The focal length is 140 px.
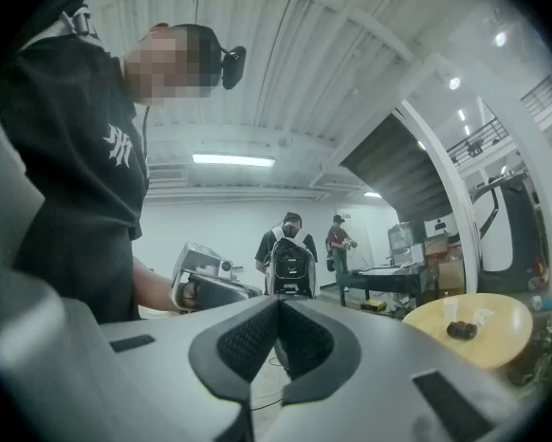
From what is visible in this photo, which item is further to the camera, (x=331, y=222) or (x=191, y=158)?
(x=331, y=222)

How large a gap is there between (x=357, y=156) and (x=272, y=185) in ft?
6.14

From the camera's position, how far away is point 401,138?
160.1 cm

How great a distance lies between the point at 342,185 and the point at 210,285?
355.1 cm

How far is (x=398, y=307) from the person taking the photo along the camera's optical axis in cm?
116.3

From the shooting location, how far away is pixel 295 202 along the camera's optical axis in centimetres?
355.2

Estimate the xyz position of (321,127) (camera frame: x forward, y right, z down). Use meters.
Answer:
(1.876, 0.666, -1.393)

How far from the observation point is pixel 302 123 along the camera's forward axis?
1794mm

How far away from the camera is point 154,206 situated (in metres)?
2.63

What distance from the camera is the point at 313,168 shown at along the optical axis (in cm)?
279.2

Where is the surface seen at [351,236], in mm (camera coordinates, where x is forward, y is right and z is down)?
(3708, 2088, 432)

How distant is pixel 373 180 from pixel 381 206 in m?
2.71

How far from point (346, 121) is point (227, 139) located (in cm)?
174.1

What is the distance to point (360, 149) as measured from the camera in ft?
6.79

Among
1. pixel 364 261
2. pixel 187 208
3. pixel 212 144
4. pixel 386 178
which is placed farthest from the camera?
pixel 364 261

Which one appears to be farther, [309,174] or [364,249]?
[364,249]

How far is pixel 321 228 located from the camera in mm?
3536
